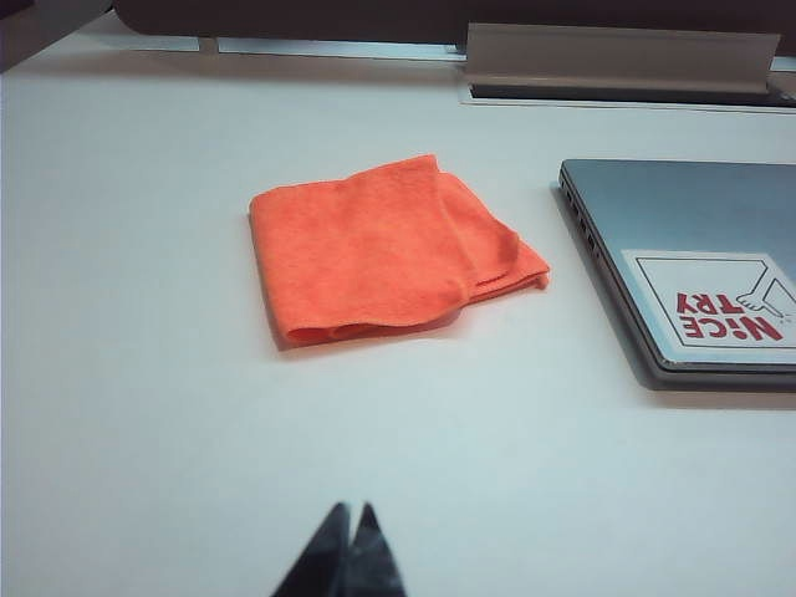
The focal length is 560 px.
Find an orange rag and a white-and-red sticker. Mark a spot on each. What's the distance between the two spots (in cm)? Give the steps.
Orange rag: at (386, 246), depth: about 35.3 cm
White-and-red sticker: at (717, 310), depth: about 30.2 cm
Gap across the image: about 18.2 cm
Depth gap = 35.3 - 30.2 = 5.1 cm
Distance = sqrt(gap across the image^2 + depth gap^2) = sqrt(18.2^2 + 5.1^2) = 18.9 cm
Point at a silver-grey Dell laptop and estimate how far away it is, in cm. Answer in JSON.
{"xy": [697, 261], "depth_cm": 33.8}
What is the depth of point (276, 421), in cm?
25.9
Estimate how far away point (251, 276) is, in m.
0.347
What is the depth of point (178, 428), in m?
0.254
